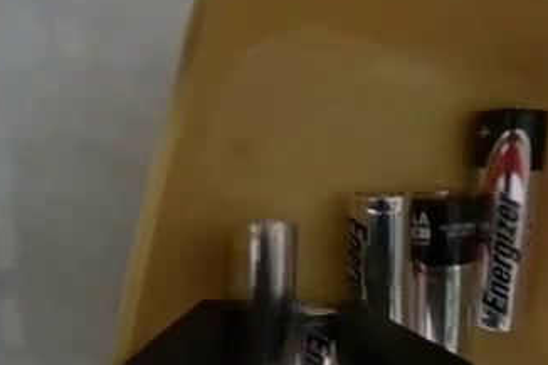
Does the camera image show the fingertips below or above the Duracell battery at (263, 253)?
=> Below.
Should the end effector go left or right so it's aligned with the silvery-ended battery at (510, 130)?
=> Right.
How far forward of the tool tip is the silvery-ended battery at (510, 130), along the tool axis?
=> 1.9 centimetres.
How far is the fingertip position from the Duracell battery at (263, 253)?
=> 2.1 centimetres.
